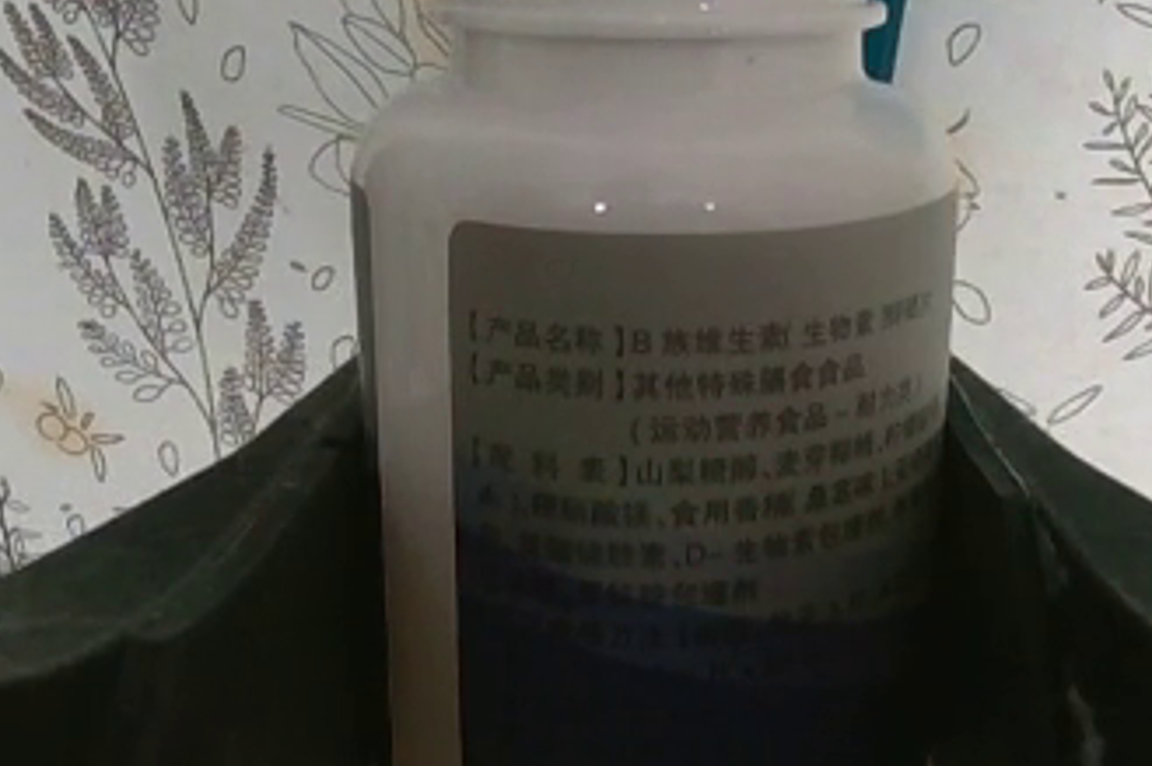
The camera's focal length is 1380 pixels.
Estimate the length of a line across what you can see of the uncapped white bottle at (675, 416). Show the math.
Physical size ≈ 4.5 cm
Endpoints: (365, 416), (943, 416)
Size in pixels = 943 - 365 = 578 px
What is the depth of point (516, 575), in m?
0.100
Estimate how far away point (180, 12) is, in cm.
18.4
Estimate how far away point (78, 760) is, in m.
0.061
